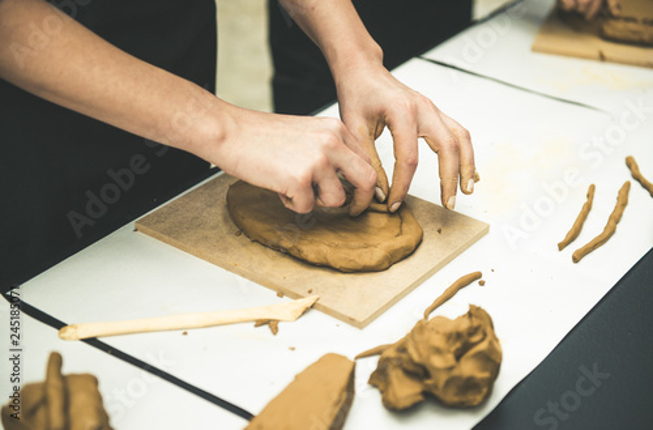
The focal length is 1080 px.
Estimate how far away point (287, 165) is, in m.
0.924
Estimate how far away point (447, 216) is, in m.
1.045
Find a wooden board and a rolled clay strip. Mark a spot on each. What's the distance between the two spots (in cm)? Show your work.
Wooden board: pixel (301, 277), depth: about 96.1 cm
Rolled clay strip: pixel (609, 226), depth: about 102.2 cm
Difference across the image: about 29.3 cm
Depth difference = 102.2 - 96.1 = 6.1 cm
Straight-line distance = sqrt(difference across the image^2 + depth difference^2) = sqrt(29.3^2 + 6.1^2) = 29.9 cm
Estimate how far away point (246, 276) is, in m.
0.969
